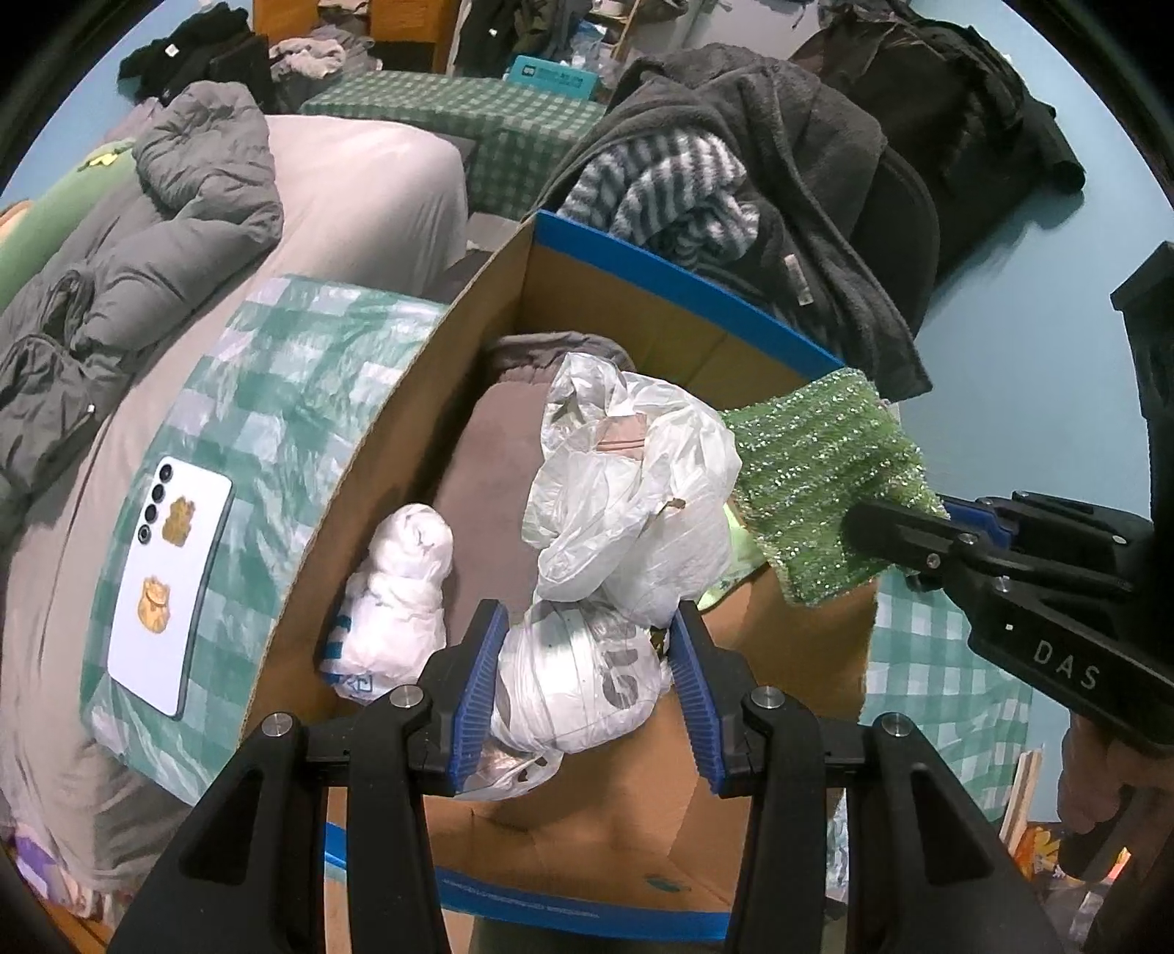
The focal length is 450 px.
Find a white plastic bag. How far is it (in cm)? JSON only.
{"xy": [625, 521], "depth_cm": 10.4}
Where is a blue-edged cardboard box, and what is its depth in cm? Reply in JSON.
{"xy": [625, 846], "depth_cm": 20.8}
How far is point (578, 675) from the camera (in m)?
0.098
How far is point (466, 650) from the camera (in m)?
0.093
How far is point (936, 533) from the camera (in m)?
0.107
